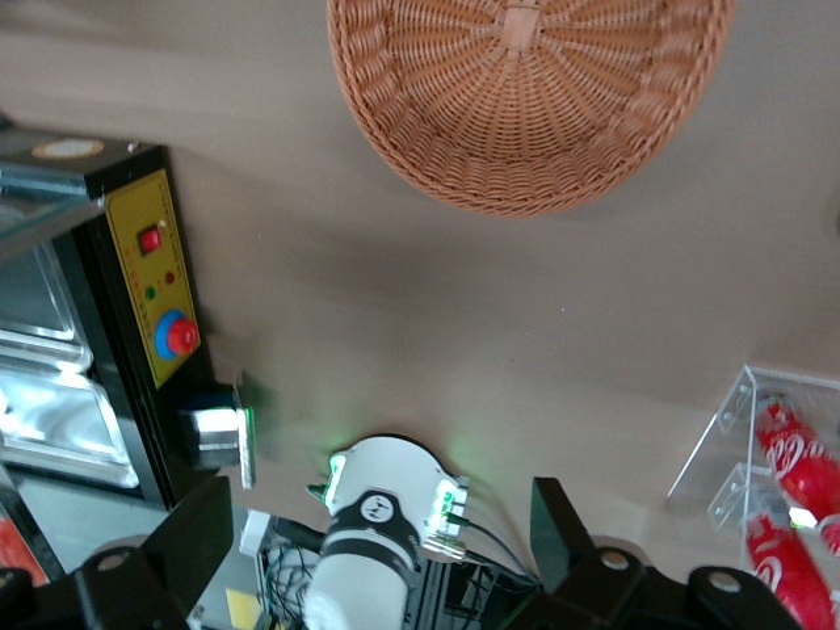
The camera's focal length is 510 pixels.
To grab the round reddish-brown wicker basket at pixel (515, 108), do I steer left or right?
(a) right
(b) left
a
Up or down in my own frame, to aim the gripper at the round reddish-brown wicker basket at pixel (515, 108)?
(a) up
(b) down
a
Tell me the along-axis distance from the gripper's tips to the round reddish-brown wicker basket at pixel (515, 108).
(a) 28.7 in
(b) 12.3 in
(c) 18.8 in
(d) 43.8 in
b
